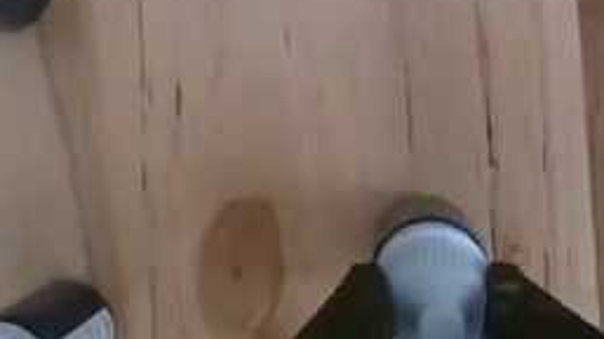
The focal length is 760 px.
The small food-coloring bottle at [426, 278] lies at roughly 0.102 metres from the camera.
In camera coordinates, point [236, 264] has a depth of 0.145 metres.
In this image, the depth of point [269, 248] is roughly 0.144 metres.
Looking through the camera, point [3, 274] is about 0.153 metres away.
